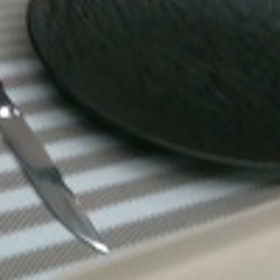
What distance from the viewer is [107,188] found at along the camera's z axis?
0.287 m

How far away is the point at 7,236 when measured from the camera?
253 millimetres

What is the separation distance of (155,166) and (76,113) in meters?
0.051

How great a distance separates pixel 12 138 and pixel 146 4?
0.153 metres

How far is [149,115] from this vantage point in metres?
0.314

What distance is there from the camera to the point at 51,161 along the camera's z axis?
11.39 inches

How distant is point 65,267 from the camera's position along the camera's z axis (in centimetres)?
25.0

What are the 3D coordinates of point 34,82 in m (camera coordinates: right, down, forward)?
(-0.058, -0.032, 0.330)

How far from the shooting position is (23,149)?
290 millimetres

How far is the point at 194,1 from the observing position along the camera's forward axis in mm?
414

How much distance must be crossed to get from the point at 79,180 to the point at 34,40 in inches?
3.33

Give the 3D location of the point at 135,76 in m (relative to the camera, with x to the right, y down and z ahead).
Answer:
(-0.004, -0.035, 0.342)

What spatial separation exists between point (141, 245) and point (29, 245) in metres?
0.046

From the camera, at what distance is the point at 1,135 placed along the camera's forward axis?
29.5 centimetres

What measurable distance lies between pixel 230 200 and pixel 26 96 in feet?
0.382

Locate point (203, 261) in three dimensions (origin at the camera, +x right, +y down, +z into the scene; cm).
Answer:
(2.5, 5.1, 26.7)

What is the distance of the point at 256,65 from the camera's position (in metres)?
0.380
